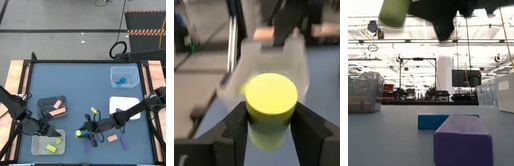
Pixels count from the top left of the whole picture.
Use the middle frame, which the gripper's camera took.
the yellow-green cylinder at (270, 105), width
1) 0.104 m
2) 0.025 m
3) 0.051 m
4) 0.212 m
2)
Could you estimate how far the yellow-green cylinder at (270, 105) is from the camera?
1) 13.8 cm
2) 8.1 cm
2)
